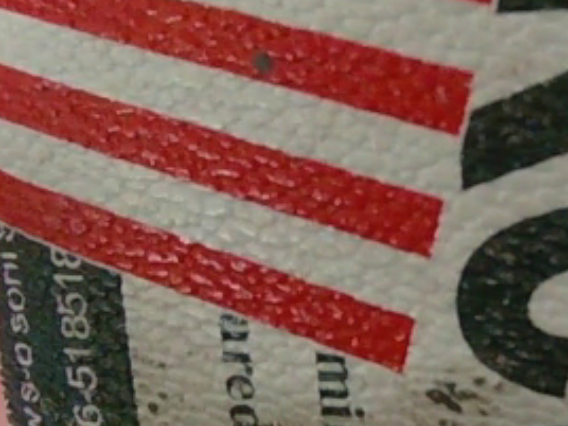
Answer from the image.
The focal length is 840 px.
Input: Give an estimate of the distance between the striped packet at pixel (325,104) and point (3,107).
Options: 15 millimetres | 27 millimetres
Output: 27 millimetres
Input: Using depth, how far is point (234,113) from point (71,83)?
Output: 14 millimetres
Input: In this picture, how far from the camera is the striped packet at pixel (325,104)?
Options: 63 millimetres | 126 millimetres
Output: 63 millimetres
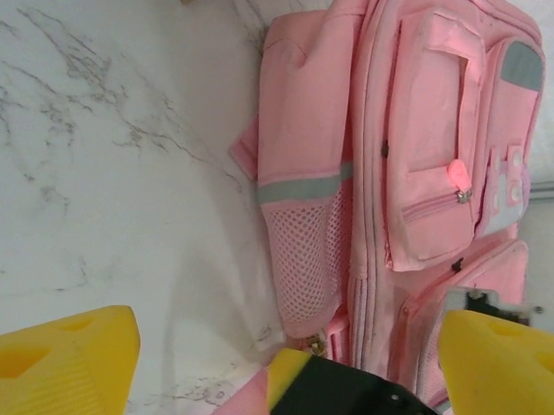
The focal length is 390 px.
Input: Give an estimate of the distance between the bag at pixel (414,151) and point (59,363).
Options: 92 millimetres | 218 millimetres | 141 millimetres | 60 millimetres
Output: 218 millimetres
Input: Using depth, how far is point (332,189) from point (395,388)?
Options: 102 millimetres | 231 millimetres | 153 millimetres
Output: 102 millimetres
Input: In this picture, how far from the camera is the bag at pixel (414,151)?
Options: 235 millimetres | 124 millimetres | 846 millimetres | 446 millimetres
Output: 235 millimetres
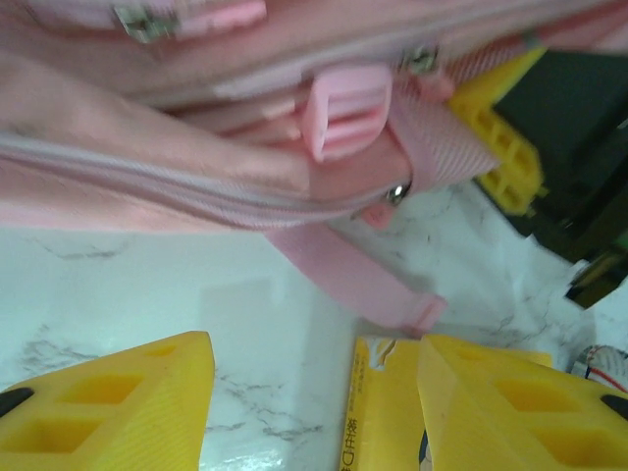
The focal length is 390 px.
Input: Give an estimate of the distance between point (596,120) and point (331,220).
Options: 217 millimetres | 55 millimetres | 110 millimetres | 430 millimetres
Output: 110 millimetres
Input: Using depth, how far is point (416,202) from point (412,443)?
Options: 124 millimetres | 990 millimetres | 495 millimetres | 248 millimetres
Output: 124 millimetres
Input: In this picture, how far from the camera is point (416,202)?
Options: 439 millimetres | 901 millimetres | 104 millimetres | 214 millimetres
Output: 214 millimetres
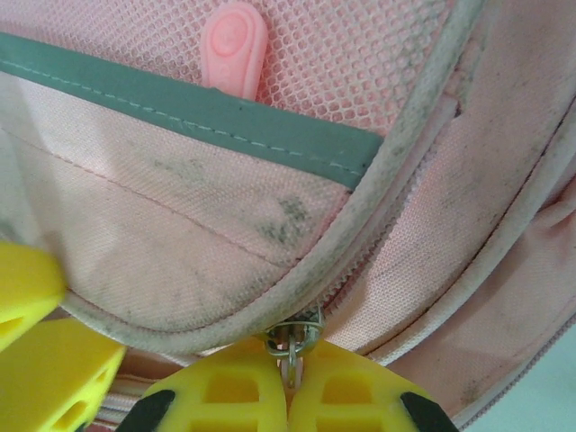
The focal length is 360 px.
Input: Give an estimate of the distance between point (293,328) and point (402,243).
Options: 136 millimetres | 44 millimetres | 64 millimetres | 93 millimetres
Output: 44 millimetres
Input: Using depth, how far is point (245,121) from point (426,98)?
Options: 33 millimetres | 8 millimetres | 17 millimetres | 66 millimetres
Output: 33 millimetres
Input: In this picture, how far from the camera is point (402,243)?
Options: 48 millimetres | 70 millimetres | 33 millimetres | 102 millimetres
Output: 102 millimetres
